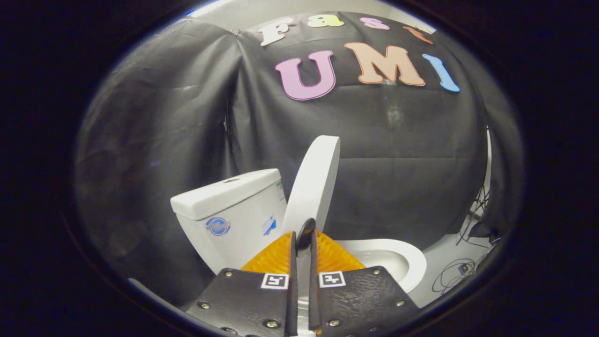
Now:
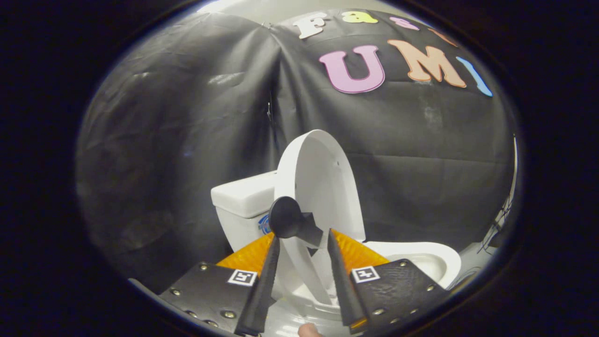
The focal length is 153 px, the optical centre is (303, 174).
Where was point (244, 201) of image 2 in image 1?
[192, 207]
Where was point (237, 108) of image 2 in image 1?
[195, 121]
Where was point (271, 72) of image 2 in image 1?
[228, 82]
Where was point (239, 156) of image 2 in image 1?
[196, 167]
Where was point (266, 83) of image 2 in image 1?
[223, 94]
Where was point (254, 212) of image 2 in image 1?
[202, 215]
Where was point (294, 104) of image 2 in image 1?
[248, 114]
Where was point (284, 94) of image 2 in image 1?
[239, 104]
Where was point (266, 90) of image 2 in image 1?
[223, 101]
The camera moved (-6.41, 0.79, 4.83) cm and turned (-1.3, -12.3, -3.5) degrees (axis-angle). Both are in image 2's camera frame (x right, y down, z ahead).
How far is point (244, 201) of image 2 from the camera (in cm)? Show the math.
In image 1: (192, 207)
Lens distortion: too large to triangulate
Estimated depth ≈ 18.7 cm
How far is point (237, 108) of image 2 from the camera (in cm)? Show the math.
In image 1: (195, 121)
Lens distortion: too large to triangulate
Estimated depth ≈ 53.1 cm
